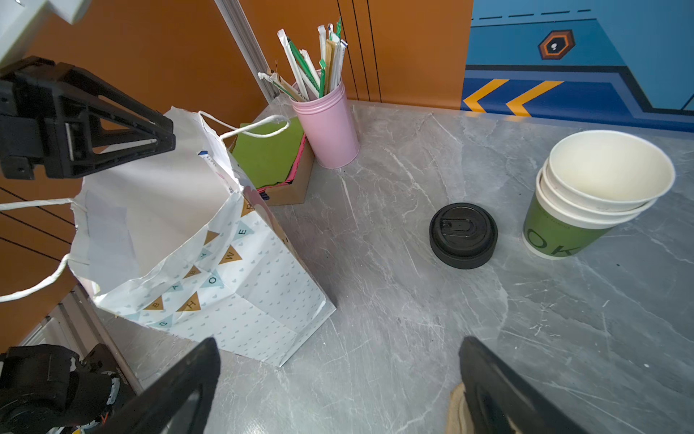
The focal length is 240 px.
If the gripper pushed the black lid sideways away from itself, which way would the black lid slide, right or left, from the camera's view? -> right
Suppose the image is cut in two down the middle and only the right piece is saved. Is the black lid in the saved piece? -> yes
